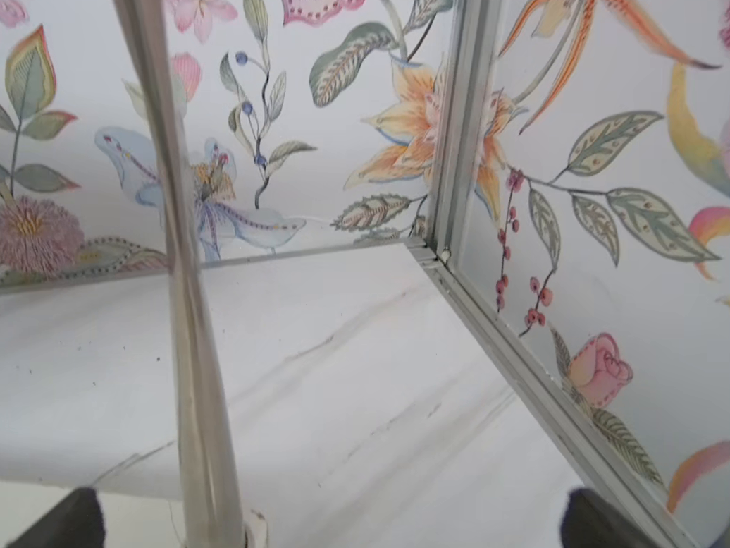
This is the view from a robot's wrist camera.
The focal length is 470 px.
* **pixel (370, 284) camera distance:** 20 in.
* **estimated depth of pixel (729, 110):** 12 in.
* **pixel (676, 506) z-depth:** 15 in.
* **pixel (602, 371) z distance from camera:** 16 in.
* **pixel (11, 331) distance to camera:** 16 in.
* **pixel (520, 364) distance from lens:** 18 in.
